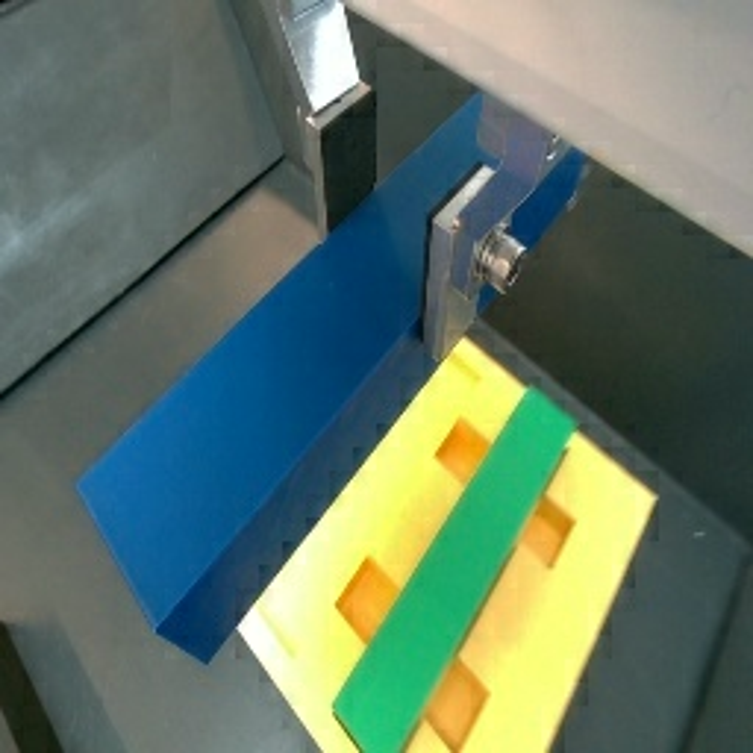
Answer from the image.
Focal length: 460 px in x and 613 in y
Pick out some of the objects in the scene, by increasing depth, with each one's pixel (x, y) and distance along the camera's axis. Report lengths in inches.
1. green rectangular block: [383, 698], 9.4 in
2. yellow rectangular board: [510, 683], 10.3 in

